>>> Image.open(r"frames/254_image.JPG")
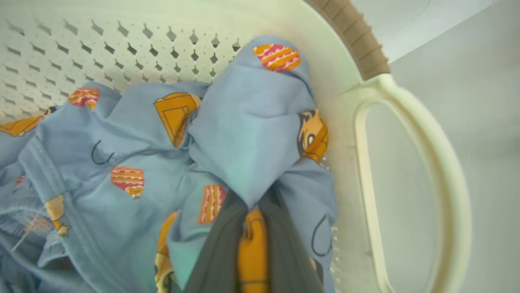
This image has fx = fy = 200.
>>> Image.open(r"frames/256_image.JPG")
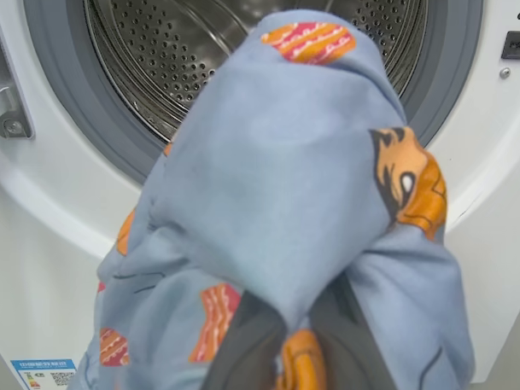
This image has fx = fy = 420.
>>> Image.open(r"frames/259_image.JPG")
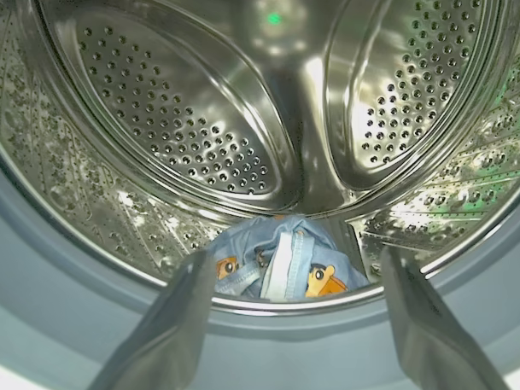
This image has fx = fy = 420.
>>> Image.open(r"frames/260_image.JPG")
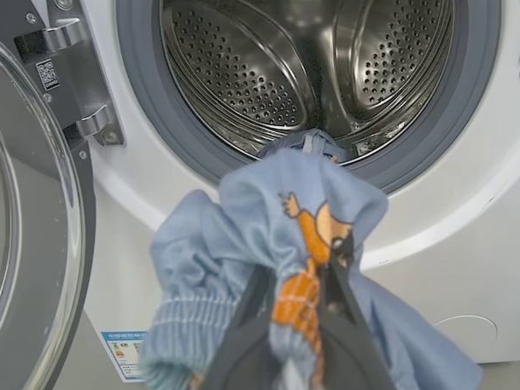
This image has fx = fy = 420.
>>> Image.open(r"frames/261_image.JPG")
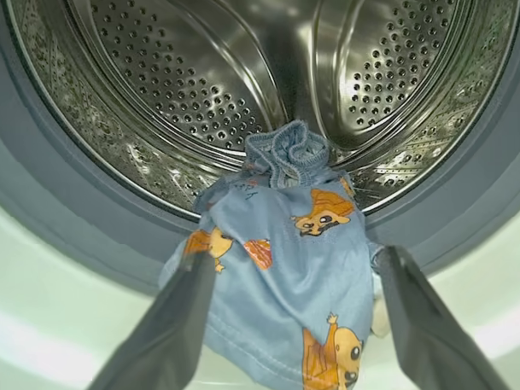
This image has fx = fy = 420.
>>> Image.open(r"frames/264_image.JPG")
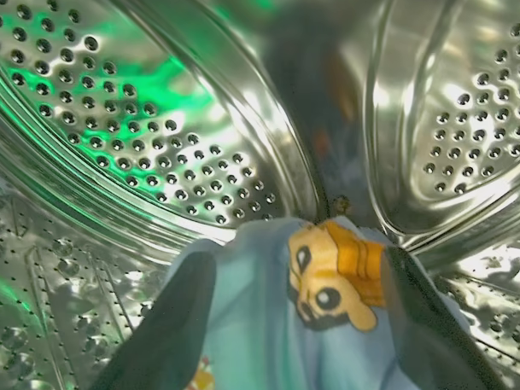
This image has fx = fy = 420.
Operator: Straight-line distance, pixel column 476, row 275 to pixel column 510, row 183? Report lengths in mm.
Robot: 68 mm.
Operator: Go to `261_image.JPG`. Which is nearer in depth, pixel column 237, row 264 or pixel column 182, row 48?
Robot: Pixel column 237, row 264.
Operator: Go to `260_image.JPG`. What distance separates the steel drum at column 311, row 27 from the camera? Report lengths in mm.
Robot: 645 mm.
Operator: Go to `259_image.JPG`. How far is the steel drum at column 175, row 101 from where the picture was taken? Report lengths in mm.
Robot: 472 mm.
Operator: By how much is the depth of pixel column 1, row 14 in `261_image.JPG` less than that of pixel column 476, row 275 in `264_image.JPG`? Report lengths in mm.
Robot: 55 mm.
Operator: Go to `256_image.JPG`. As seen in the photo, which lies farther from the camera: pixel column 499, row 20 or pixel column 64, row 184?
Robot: Pixel column 64, row 184.
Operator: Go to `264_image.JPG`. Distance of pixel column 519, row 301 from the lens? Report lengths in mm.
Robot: 250 mm.
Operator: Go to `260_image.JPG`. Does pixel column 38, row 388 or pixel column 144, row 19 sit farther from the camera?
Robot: Pixel column 144, row 19.
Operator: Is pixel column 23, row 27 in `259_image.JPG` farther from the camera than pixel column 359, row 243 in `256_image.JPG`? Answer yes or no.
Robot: Yes.
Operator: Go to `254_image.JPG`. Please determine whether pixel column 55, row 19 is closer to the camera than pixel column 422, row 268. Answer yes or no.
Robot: Yes.
